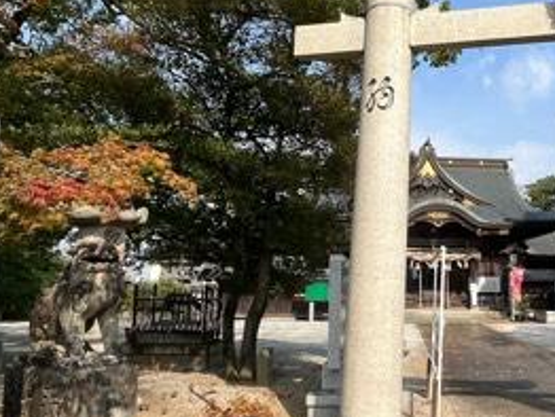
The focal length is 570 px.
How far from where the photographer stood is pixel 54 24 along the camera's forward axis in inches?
379

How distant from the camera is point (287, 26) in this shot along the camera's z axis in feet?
33.7

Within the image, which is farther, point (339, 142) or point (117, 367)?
point (339, 142)

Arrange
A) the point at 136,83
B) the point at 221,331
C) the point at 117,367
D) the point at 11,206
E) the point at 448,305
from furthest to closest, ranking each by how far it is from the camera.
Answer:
1. the point at 448,305
2. the point at 221,331
3. the point at 136,83
4. the point at 11,206
5. the point at 117,367

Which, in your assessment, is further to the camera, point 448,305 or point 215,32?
point 448,305

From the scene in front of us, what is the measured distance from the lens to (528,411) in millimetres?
7851

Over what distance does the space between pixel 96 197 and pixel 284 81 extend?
462cm

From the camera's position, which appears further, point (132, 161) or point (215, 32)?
point (215, 32)

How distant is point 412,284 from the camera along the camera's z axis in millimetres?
32367

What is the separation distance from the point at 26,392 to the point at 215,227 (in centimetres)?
545

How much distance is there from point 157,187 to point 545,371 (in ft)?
29.2

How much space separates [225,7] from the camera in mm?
10038

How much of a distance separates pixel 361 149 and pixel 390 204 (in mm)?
662

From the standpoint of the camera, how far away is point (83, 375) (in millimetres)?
5238

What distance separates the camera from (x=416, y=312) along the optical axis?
28249 millimetres

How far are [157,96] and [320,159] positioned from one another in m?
2.88

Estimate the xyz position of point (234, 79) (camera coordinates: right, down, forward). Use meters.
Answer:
(-0.64, -2.25, 10.36)

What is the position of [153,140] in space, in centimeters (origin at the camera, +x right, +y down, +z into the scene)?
(-183, -107, 971)

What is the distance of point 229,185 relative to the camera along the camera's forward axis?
9.97 m

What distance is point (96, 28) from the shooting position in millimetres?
9911

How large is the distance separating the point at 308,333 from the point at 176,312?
7962 mm

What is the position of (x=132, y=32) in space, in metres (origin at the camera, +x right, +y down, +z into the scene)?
(-2.19, -2.83, 9.93)

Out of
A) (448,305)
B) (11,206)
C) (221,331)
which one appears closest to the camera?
(11,206)
